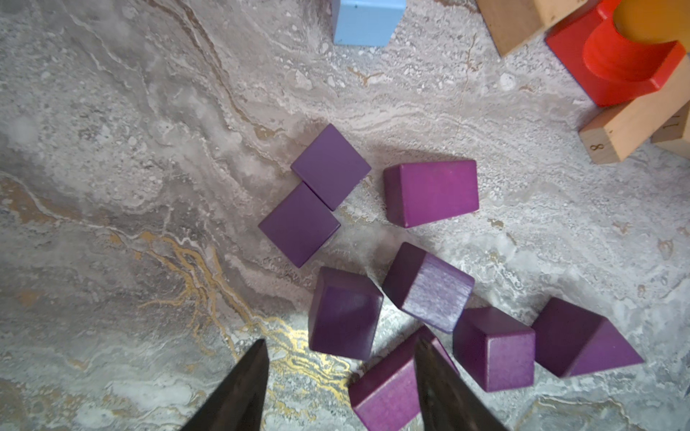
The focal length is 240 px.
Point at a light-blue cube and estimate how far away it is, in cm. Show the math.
Position in the image: (365, 20)
Edges: (332, 23), (398, 23)
Size in pixels = 398 - 332 = 66 px
Actual size: about 3.2 cm
Distance = focal length * actual size / size in pixels = 240 * 3.2 / 66 = 11.6 cm
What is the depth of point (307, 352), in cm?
14.0
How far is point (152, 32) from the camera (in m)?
0.12
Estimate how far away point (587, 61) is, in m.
0.14
